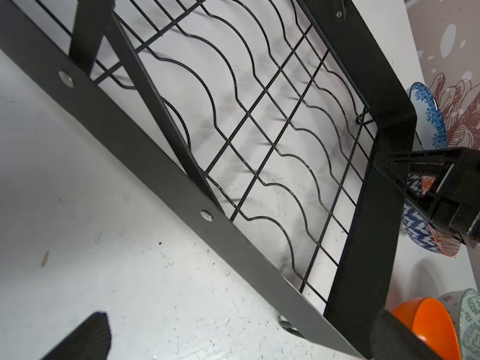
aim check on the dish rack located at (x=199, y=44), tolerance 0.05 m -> No
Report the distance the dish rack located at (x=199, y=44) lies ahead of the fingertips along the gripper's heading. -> About 0.192 m
